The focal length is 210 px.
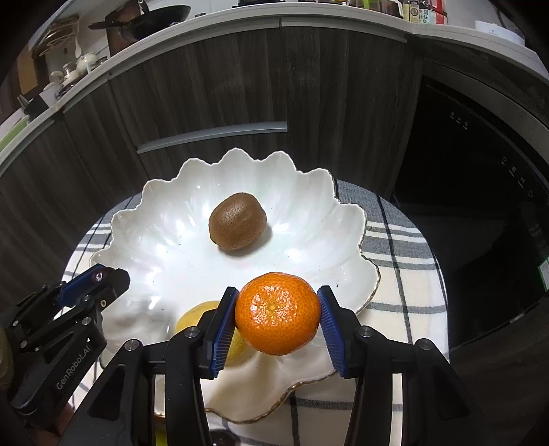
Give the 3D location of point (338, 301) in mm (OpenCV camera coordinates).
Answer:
(51, 54, 165)

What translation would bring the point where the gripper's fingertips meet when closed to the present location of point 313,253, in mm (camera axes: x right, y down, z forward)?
(36, -19, 88)

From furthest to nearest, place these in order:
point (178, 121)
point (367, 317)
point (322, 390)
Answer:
1. point (178, 121)
2. point (367, 317)
3. point (322, 390)

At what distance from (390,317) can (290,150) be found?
2.030ft

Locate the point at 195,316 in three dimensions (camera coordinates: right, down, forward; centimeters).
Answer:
(-6.2, 6.0, 14.3)

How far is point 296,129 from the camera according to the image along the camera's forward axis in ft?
1.995

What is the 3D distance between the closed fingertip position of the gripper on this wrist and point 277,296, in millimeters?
33

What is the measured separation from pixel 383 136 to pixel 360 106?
5.33 inches

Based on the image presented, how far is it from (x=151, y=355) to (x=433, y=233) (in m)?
0.789

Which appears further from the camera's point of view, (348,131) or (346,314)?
(348,131)

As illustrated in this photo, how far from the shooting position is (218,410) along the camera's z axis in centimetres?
9.7

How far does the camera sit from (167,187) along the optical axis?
9.79 inches

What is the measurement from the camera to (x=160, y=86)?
0.468 meters

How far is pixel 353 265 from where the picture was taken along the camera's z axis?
0.167 metres

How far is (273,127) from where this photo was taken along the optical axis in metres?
0.609

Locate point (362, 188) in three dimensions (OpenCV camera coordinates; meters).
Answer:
(0.130, -0.073, 0.303)

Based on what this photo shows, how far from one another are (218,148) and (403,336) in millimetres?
722

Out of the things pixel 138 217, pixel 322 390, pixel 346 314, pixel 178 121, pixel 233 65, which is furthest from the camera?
pixel 178 121

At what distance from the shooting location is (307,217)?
23.0 centimetres

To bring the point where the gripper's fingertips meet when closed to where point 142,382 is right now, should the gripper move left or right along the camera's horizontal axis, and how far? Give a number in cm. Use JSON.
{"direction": "left", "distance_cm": 4.6}

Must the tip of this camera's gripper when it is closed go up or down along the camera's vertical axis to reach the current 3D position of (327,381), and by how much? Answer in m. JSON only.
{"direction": "down", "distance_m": 0.092}

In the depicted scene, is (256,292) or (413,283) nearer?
(256,292)

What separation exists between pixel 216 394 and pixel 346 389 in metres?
0.111

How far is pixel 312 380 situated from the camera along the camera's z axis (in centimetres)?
10.6

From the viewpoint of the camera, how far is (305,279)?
0.682 ft

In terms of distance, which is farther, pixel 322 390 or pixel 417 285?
pixel 417 285

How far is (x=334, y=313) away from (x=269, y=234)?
0.555ft
